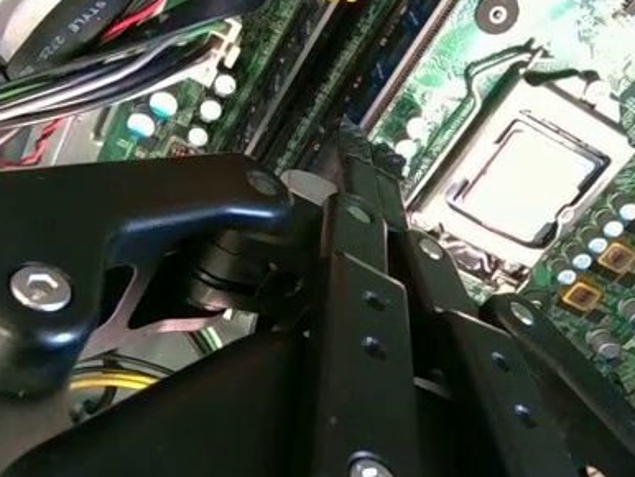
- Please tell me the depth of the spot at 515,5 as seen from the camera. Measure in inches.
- 6.8 inches or so.
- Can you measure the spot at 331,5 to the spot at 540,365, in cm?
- That's roughly 9.8 centimeters.
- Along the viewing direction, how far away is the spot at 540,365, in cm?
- I'd say 11.0 centimeters.
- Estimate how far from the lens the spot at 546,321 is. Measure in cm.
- Around 12.2 centimeters.
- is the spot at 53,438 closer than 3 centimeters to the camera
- no
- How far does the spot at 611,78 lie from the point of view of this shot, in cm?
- That's 18.6 centimeters.
